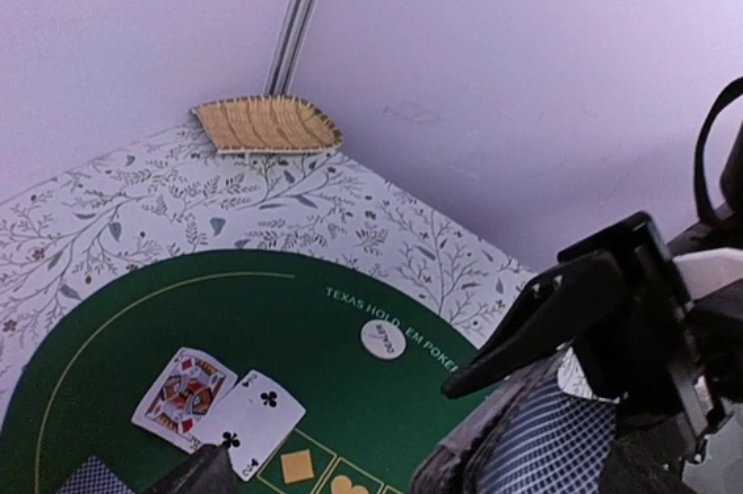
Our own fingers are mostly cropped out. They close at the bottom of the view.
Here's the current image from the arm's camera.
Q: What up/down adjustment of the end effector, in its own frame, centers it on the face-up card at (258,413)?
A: It's 17.1 centimetres down in the gripper's frame.
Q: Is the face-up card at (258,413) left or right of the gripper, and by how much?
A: Just about 12.7 centimetres left.
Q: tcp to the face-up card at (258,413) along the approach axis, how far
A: 17.5 centimetres or so.
